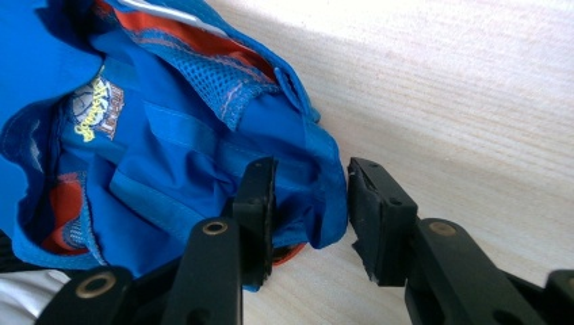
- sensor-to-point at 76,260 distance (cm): 13
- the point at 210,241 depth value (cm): 7
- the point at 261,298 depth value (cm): 14
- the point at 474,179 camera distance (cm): 11
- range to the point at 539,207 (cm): 10
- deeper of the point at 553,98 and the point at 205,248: point at 553,98
